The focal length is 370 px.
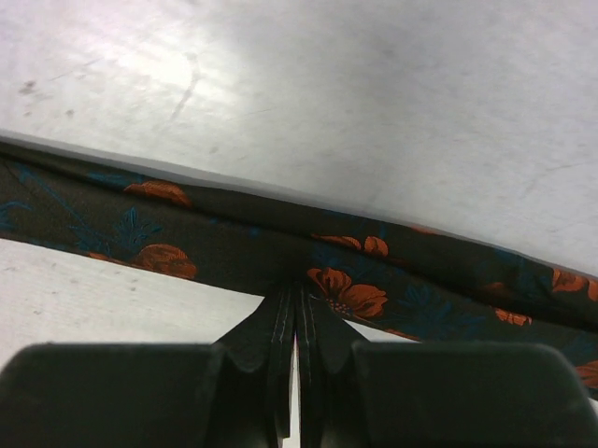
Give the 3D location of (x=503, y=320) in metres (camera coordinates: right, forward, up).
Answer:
(0.082, 0.145, -0.039)

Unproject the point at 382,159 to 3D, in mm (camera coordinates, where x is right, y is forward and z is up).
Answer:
(27, 118, 20)

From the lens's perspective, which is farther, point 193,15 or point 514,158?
point 514,158

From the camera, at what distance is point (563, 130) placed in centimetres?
11.1

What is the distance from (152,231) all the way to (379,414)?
116 mm

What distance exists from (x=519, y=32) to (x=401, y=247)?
0.073 meters

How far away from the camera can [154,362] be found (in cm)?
3.1

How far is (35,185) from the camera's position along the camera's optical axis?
0.397ft

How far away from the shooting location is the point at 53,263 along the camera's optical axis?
0.482 ft

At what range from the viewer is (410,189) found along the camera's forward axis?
12.4 cm

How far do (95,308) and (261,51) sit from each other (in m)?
0.132

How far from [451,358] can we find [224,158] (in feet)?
0.329

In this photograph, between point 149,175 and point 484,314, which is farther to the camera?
point 484,314

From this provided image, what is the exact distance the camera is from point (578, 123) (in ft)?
0.359

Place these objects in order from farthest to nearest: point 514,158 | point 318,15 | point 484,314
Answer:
1. point 484,314
2. point 514,158
3. point 318,15

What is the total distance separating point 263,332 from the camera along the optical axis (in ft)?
0.278

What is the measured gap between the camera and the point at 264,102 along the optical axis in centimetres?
10.8
